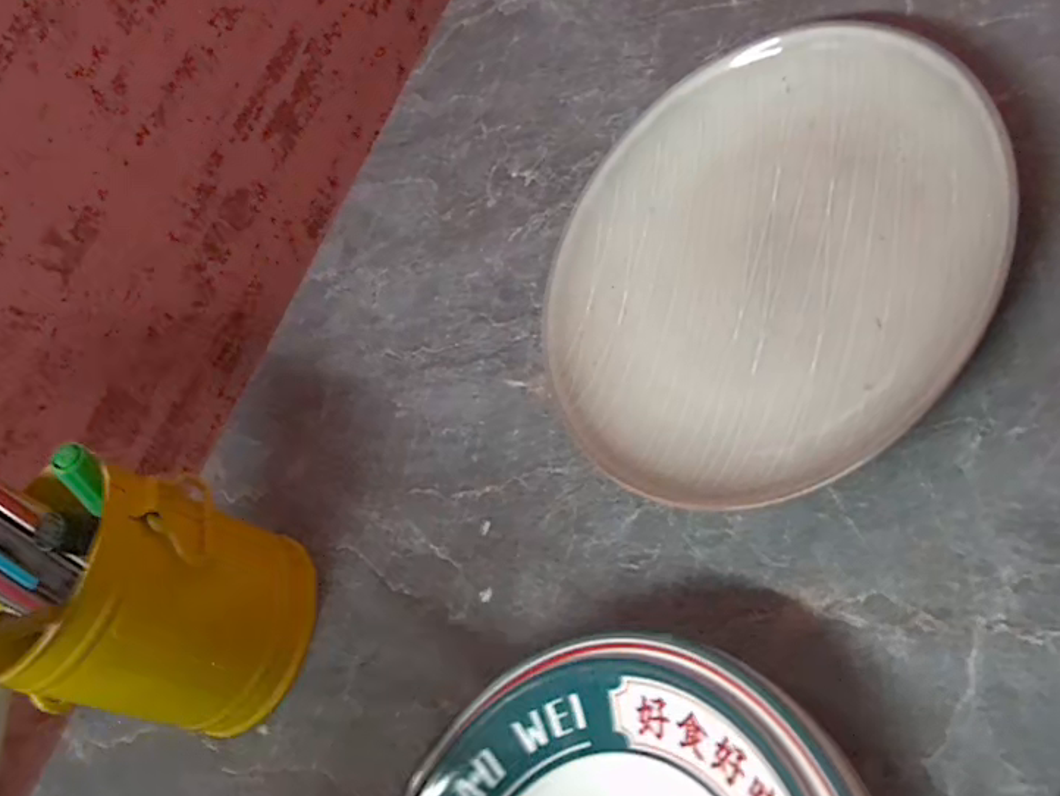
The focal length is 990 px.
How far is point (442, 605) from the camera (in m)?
0.43
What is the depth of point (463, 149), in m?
0.58
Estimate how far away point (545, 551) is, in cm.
41.7
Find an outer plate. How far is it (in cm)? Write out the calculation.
Position in the image: (780, 272)
Edge pixels: (595, 463), (967, 71)
Size in the image = √((967 - 595)² + (463 - 71)²) = 540 px
Actual size ≈ 20.2 cm
Depth = focal length · actual size / size in the image = 990 · 20.2 / 540 = 37.0 cm
